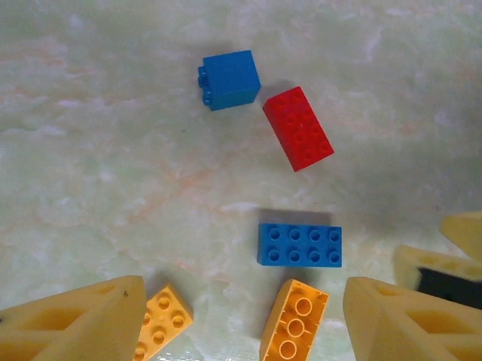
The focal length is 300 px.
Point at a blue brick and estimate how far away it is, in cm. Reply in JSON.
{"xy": [228, 79], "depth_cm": 22.4}
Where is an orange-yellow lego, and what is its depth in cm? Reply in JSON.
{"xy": [300, 304], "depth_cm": 22.6}
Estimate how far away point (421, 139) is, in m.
0.280
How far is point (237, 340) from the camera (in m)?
0.230
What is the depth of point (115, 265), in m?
0.223
